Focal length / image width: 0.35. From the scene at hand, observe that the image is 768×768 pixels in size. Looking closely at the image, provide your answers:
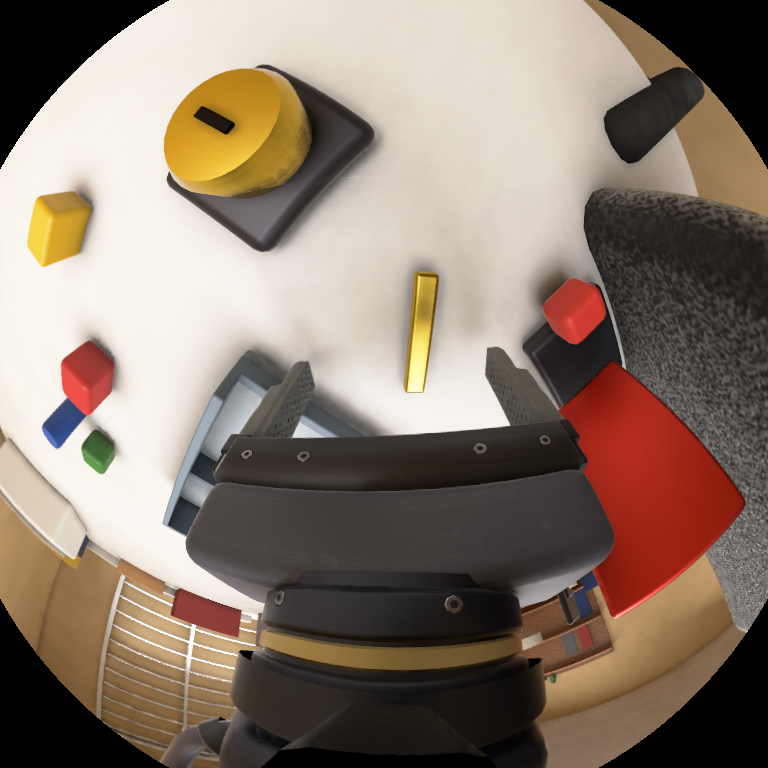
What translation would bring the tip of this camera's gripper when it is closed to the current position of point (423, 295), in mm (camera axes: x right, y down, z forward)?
(16, -45, -5)

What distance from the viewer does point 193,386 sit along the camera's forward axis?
190 mm

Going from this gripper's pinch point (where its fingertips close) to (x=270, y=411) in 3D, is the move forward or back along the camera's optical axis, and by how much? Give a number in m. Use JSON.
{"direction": "back", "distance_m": 0.046}

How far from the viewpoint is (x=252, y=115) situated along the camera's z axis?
5.4cm

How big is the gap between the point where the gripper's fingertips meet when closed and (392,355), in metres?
0.03

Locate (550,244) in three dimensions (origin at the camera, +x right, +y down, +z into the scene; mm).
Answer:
(122, -103, 149)

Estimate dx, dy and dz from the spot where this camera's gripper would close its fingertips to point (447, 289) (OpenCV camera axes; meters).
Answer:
(0.034, -0.053, 0.004)

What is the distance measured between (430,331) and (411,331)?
0.01 m

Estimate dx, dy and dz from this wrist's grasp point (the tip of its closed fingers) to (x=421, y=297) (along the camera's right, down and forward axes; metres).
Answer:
(0.015, -0.044, -0.004)

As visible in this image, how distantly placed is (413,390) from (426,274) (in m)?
0.09

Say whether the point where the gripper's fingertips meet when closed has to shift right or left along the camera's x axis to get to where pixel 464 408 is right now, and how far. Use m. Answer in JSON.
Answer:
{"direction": "right", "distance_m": 0.062}

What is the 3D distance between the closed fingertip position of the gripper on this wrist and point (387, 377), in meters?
0.04

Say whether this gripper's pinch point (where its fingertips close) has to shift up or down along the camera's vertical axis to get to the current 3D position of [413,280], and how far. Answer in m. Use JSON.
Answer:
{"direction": "up", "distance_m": 0.055}

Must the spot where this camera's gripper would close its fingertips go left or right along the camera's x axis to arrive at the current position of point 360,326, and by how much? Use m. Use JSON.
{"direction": "left", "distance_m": 0.025}

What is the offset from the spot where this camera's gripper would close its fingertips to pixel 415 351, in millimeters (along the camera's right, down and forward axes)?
(13, -12, 16)

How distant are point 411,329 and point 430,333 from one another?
13mm

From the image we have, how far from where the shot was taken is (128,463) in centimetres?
24.3

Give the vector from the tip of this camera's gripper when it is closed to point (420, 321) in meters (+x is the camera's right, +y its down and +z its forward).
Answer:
(0.015, -0.030, 0.005)

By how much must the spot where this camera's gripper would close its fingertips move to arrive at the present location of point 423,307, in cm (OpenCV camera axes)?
(1.7, -3.8, 0.0)

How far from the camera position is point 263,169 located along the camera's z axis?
2.95 inches
